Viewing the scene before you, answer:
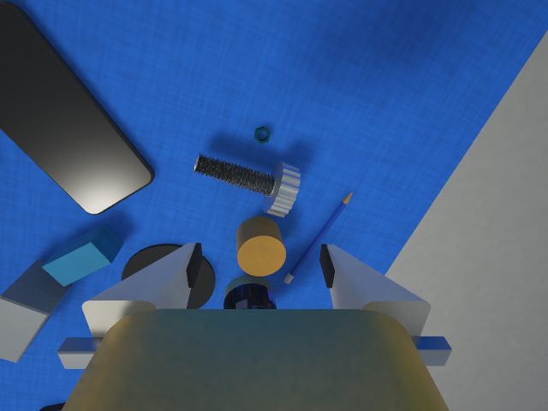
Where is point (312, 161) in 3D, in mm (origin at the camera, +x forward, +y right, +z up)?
(273, 38, 42)

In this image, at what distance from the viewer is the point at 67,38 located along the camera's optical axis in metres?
0.206

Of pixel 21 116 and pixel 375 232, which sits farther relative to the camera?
pixel 375 232

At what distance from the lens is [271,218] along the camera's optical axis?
29.4 centimetres

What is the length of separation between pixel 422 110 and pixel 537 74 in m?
1.171

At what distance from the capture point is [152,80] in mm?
225

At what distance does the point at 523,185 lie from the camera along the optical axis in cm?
122.6

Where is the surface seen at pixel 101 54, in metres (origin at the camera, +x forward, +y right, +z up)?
(0.213, -0.130, 0.114)

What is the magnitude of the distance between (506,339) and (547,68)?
4.991ft

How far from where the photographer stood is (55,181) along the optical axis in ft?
0.791

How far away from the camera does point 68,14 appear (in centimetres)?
20.0

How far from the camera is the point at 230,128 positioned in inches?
9.81

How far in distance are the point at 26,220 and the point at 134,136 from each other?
0.430ft

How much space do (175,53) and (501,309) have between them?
6.642 ft

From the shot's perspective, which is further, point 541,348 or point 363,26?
point 541,348

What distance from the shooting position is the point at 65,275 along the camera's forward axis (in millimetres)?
251

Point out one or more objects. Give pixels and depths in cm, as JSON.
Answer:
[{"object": "phone", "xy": [62, 120], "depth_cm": 22.1}, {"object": "nut", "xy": [265, 139], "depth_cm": 25.3}, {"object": "pencil", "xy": [317, 239], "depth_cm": 30.5}, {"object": "cylinder", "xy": [259, 247], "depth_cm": 26.1}, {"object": "bolt", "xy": [271, 186], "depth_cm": 24.4}, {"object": "block", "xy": [84, 255], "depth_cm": 24.5}]

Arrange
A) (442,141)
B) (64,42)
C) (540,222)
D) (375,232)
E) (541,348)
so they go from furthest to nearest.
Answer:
(541,348)
(540,222)
(375,232)
(442,141)
(64,42)
